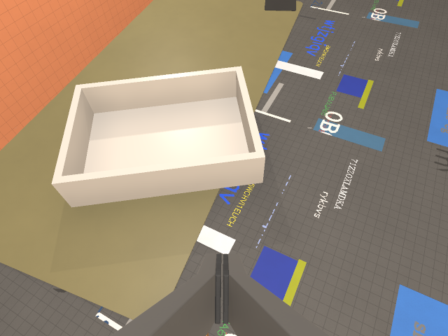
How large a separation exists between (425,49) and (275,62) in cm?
22.0

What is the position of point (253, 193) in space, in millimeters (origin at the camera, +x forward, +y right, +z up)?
(324, 30, -26)

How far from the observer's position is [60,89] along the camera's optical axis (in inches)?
31.97

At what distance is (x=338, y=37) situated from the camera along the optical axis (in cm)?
48.6

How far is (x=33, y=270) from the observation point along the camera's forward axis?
28.4 centimetres

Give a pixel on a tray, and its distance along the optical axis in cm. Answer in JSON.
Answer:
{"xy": [159, 136], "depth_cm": 37.1}

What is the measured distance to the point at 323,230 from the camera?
11.66 inches

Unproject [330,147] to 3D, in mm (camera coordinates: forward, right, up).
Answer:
(355, 120, 22)

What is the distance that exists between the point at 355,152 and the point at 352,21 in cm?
28.1

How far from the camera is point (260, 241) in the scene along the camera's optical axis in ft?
0.96

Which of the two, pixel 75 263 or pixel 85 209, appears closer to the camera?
pixel 75 263

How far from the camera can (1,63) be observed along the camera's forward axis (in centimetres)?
66.1

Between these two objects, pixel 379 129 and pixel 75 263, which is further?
pixel 379 129

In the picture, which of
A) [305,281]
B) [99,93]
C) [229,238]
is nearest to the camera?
[305,281]

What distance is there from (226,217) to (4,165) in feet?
0.86

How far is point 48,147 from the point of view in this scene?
1.222 feet

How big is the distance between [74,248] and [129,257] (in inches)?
2.13

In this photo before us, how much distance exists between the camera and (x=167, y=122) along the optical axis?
38.4 centimetres
